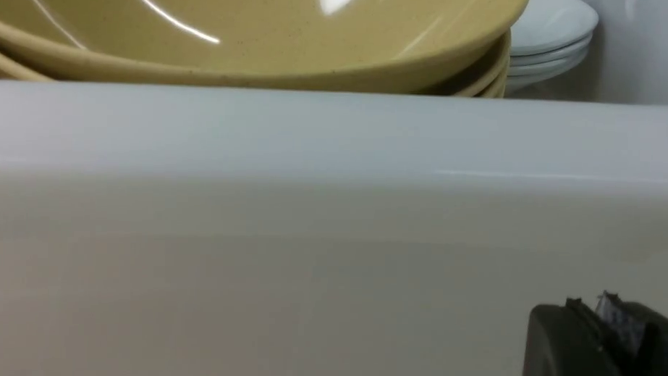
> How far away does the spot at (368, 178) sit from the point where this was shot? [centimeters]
12.9 centimetres.
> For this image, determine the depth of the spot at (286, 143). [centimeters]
13.4 centimetres.
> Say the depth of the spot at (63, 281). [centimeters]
16.7 centimetres.
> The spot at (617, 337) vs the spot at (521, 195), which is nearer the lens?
The spot at (617, 337).
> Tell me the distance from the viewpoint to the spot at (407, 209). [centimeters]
13.4 centimetres.
